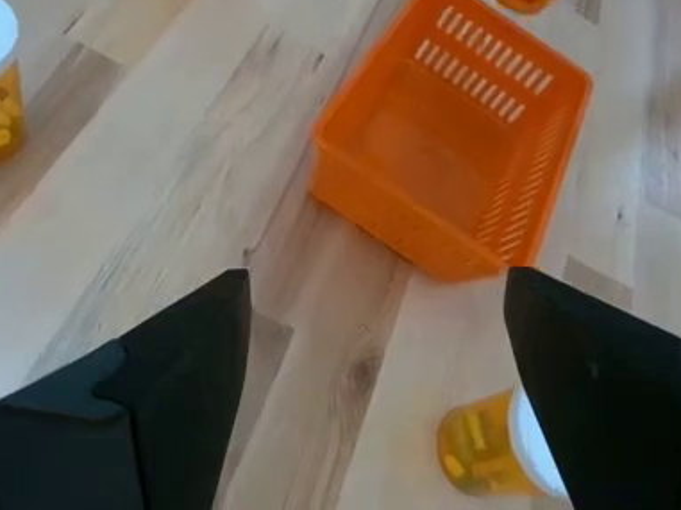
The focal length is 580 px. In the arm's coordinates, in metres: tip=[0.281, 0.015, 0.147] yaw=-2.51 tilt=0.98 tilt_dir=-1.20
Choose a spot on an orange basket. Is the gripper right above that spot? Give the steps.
Orange basket: pixel (447, 126)
Where the gripper would land: (219, 438)
Offset right in the picture ≈ 0.117 m
Offset up in the picture ≈ 0.184 m
Picture right, in the arm's axes = (cos(yaw), sin(yaw)) = (cos(-2.51), sin(-2.51)) = (-0.807, -0.590)
Picture up, in the arm's axes = (-sin(yaw), cos(yaw)) = (0.590, -0.807)
Move = offset right × picture right + offset up × picture up = 0.117 × (-0.807, -0.590) + 0.184 × (0.590, -0.807) = (0.014, -0.218) m
Target = tip + move = (0.281, 0.015) + (0.014, -0.218) = (0.295, -0.203) m
Distance to move = √(0.014² + (-0.218)²) = 0.218 m
Lined up (within 0.02 m)? 0.218 ≥ 0.02, so no
